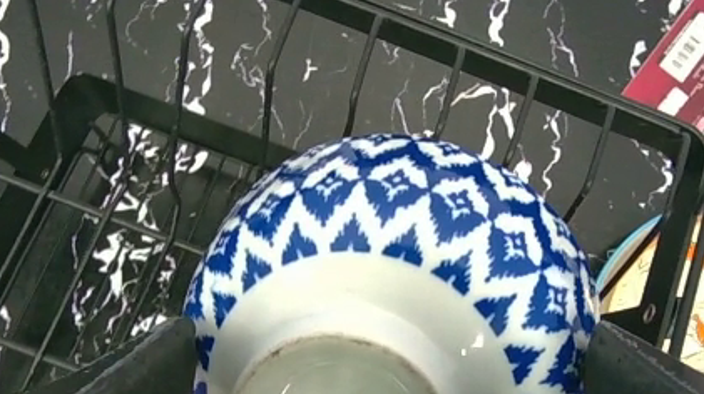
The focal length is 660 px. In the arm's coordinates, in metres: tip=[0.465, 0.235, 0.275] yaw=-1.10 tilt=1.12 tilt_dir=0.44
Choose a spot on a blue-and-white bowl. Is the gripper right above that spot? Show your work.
Blue-and-white bowl: at (392, 303)
Going straight down, the gripper lands at: (388, 335)
Error right in the picture ~ 0.000 m
Error up in the picture ~ 0.004 m
Picture right, in the arm's axes = (cos(yaw), sin(yaw)) = (cos(-1.10), sin(-1.10)) = (0.454, -0.891)
Picture up, in the arm's axes = (-sin(yaw), cos(yaw)) = (0.891, 0.454)
Move = error right * picture right + error up * picture up = 0.000 * (0.454, -0.891) + 0.004 * (0.891, 0.454) = (0.004, 0.002) m
New position = tip + move = (0.465, 0.235) + (0.004, 0.002) = (0.469, 0.237) m
Length of the move = sqrt(0.004**2 + 0.002**2) = 0.004 m
Lined up (within 0.02 m)? 0.004 < 0.02, so yes
